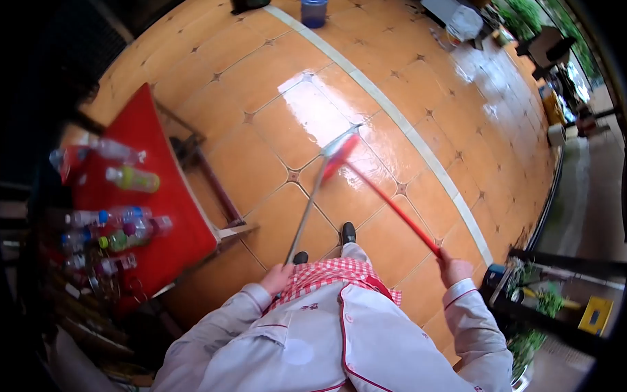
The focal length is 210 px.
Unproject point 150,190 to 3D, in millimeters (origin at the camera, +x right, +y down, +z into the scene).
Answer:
(-540, -18, 548)

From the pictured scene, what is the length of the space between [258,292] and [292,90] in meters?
1.302

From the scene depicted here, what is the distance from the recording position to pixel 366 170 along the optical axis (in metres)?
1.293

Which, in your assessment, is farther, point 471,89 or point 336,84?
point 471,89

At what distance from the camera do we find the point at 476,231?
1.238 meters

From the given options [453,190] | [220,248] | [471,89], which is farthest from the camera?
[471,89]

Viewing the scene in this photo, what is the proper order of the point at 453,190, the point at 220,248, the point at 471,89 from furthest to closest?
1. the point at 471,89
2. the point at 453,190
3. the point at 220,248

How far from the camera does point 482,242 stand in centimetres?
124.0

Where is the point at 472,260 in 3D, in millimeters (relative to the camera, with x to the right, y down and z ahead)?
(1208, 495, 1219)

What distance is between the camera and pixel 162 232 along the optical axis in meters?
0.493

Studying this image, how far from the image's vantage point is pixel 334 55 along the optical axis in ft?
4.377

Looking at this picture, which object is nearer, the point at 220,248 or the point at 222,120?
the point at 220,248

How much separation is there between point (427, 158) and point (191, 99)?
1.857 meters

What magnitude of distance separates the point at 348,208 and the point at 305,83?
0.898m

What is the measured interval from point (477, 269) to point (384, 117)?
1.381 metres

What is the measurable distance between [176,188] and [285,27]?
153.5 cm

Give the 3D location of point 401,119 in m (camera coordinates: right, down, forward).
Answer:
(0.603, -0.530, 1.297)

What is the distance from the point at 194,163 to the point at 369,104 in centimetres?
123.8

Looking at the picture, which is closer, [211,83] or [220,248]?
[220,248]

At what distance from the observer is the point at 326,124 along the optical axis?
1282 millimetres

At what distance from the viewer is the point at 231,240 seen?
3.931 ft

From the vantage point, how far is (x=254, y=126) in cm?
136.3

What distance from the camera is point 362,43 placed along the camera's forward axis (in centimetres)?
166.4
